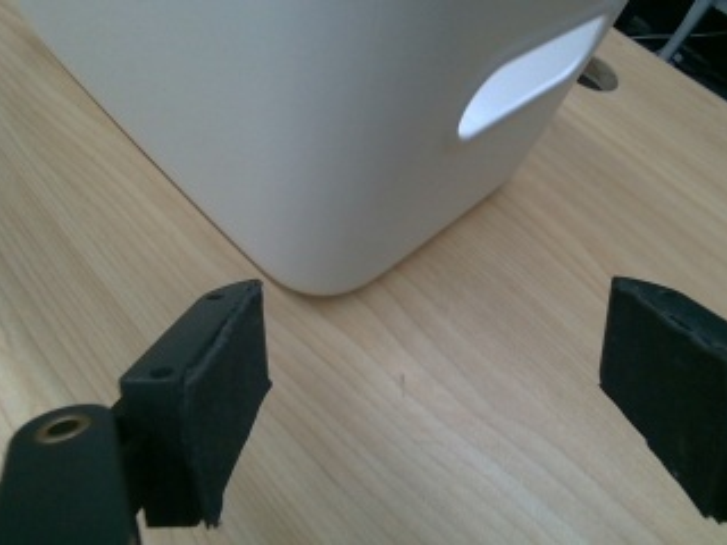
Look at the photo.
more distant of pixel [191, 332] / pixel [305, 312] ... pixel [305, 312]
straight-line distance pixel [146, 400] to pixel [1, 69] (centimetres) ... 27.4
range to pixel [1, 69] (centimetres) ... 25.7
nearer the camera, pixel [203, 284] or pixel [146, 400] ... pixel [146, 400]
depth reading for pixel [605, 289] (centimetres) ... 24.8
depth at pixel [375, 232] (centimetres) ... 17.8
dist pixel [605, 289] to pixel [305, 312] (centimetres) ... 15.4
